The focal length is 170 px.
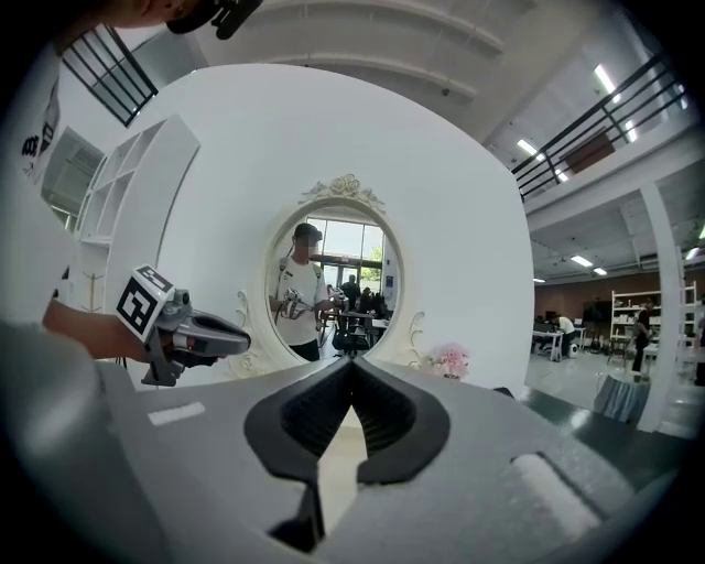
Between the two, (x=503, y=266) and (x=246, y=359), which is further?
(x=503, y=266)

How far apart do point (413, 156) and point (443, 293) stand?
1.854 feet

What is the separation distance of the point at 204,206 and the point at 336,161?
22.03 inches

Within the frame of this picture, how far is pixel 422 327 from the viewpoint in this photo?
50.9cm

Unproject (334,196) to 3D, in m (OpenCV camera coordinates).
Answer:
(-0.061, -0.279, 0.526)

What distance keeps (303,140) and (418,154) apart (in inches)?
18.94

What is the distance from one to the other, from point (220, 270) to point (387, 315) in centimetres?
59.3

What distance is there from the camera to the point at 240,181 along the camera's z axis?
0.52 metres

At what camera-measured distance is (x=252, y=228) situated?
1.667ft

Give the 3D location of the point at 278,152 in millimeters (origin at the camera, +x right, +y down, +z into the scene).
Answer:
(-297, -506, 538)

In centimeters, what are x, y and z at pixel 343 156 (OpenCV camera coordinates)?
(-3.5, -46.0, 54.3)

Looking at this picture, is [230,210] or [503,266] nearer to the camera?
[230,210]

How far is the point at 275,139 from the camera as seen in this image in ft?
1.79

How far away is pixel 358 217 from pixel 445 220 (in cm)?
32.8

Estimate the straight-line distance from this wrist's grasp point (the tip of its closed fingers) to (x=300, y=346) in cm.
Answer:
48.3

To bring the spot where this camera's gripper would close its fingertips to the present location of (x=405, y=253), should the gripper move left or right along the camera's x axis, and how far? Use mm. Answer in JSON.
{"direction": "right", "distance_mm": 181}

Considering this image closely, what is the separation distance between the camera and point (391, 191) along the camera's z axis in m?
0.54

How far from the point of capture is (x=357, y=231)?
57.4cm

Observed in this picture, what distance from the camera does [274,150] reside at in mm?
539

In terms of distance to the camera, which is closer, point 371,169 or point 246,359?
point 246,359

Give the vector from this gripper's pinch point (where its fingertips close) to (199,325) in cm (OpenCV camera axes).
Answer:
(-22.2, 1.6, 8.7)

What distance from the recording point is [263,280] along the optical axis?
0.51 m

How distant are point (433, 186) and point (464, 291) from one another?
16.58 inches

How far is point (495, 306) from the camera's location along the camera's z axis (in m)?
0.56

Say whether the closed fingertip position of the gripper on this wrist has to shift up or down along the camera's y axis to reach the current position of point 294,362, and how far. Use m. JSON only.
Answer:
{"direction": "down", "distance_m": 0.217}
